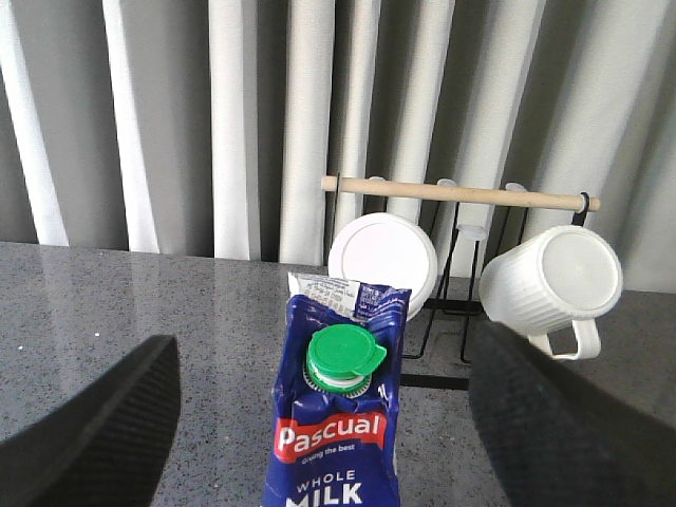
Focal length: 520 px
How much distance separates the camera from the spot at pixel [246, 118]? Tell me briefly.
0.580 m or so.

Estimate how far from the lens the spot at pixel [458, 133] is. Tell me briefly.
About 0.590 m.

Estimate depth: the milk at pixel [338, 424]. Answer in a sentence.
It's roughly 0.227 m from the lens.

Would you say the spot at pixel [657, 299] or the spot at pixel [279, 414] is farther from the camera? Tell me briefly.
The spot at pixel [657, 299].

